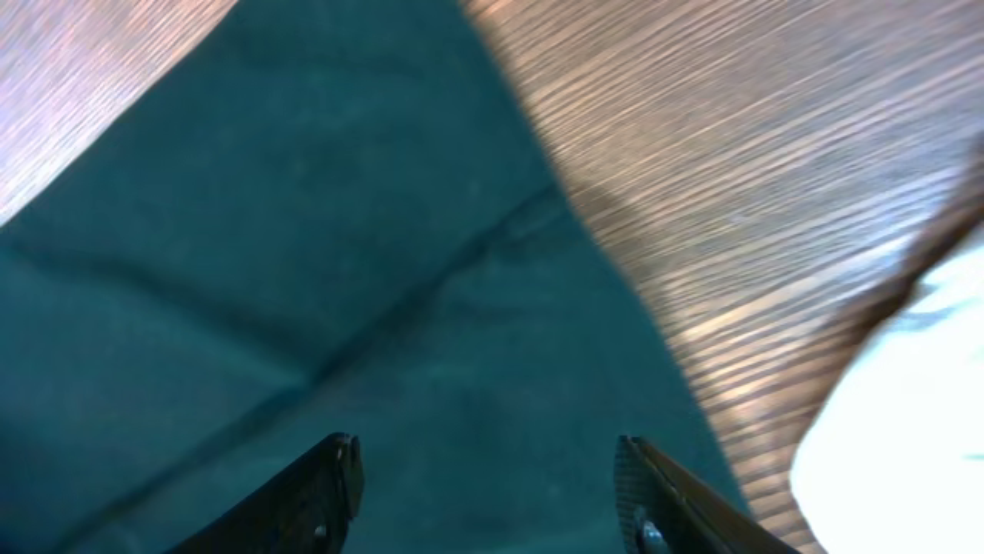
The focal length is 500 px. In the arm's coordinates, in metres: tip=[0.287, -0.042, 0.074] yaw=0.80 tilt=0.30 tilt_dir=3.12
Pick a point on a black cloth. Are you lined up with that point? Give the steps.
Black cloth: at (305, 266)
Going straight down, the gripper lands at: (538, 324)
Gap right in the image ≈ -0.092 m
Gap up in the image ≈ 0.017 m
Image right, in the arm's axes = (cos(yaw), sin(yaw)) = (cos(0.80), sin(0.80)) = (0.697, 0.717)
Image up, in the arm's axes = (-sin(yaw), cos(yaw)) = (-0.717, 0.697)
Move = gap right * image right + gap up * image up = -0.092 * (0.697, 0.717) + 0.017 * (-0.717, 0.697) = (-0.076, -0.054) m
Goal = tip + move = (0.287, -0.042) + (-0.076, -0.054) = (0.211, -0.096) m
Distance to move = sqrt((-0.076)^2 + (-0.054)^2) = 0.093 m
Lined up (within 0.02 m)? 0.093 >= 0.02, so no
